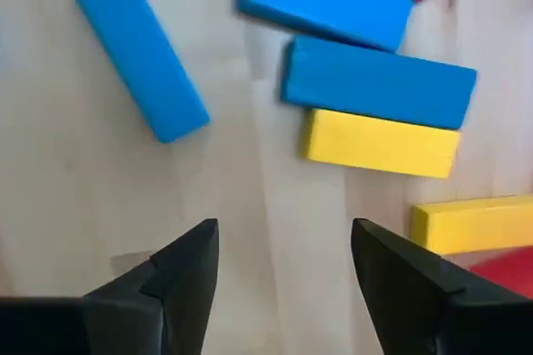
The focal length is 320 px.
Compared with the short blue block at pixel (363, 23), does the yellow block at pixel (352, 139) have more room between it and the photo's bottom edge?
no
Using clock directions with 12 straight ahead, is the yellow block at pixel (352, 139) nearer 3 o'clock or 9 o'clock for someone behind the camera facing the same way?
3 o'clock
